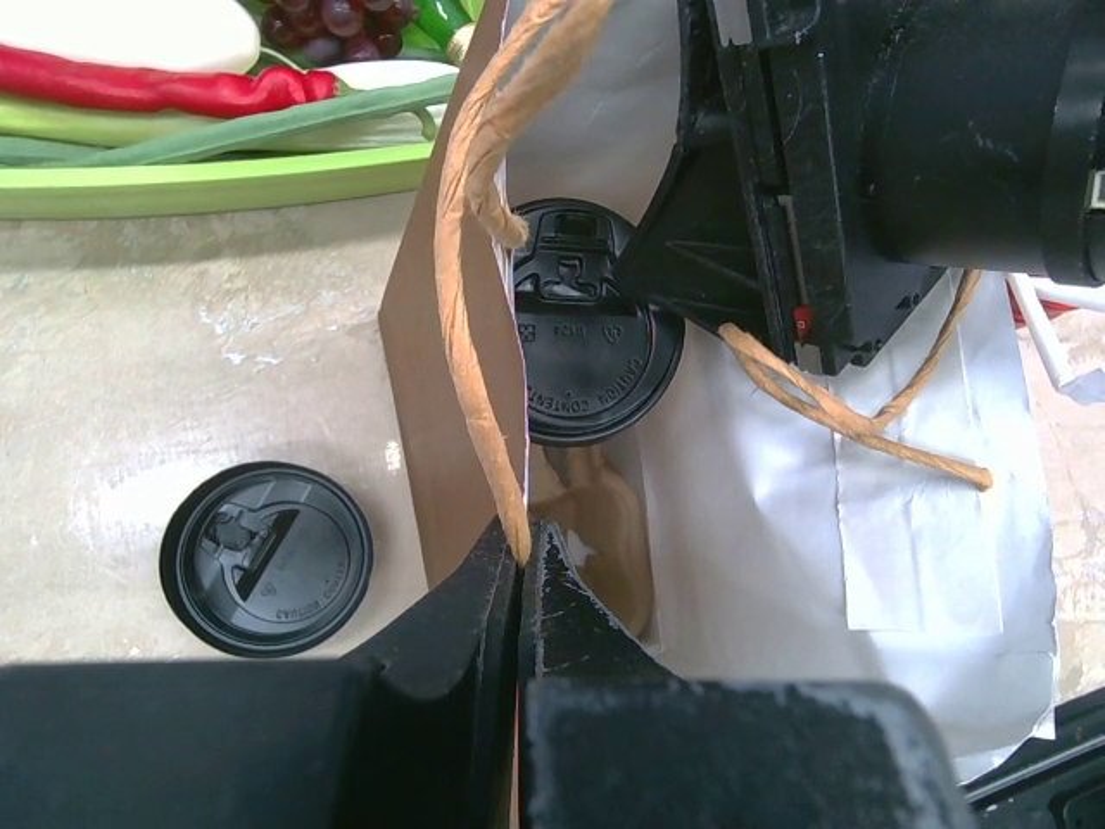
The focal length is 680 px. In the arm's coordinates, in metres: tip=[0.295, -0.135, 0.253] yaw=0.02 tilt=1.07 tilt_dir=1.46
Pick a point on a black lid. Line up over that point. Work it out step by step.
Black lid: pixel (266, 548)
Going straight down, the gripper lands at: (440, 550)
Offset right in the image ≈ -0.087 m
Offset up in the image ≈ -0.001 m
Image right, in the arm's axes = (cos(yaw), sin(yaw)) = (cos(0.02), sin(0.02)) = (1.000, 0.020)
Image up, in the arm's axes = (-sin(yaw), cos(yaw)) = (-0.020, 1.000)
Move = offset right * image right + offset up * image up = -0.087 * (1.000, 0.020) + (-0.001) * (-0.020, 1.000) = (-0.087, -0.003) m
Target = tip + move = (0.295, -0.135) + (-0.087, -0.003) = (0.208, -0.138) m
Distance to move = sqrt((-0.087)^2 + (-0.003)^2) = 0.087 m
Lined up to begin with (within 0.02 m)? 0.087 >= 0.02, so no
